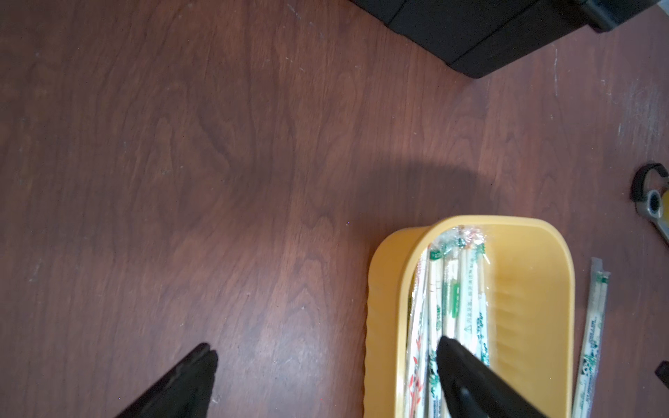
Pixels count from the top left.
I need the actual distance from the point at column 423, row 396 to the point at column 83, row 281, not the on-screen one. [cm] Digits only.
25.9
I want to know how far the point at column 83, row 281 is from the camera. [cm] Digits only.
14.1
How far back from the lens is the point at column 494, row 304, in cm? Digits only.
22.7
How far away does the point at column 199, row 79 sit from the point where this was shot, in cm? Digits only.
16.0
